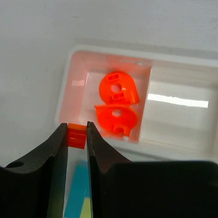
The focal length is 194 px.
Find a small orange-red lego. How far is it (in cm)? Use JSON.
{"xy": [76, 137], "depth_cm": 13.7}
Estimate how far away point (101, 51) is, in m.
0.202
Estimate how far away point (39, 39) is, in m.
0.289
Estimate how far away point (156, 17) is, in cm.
25.4
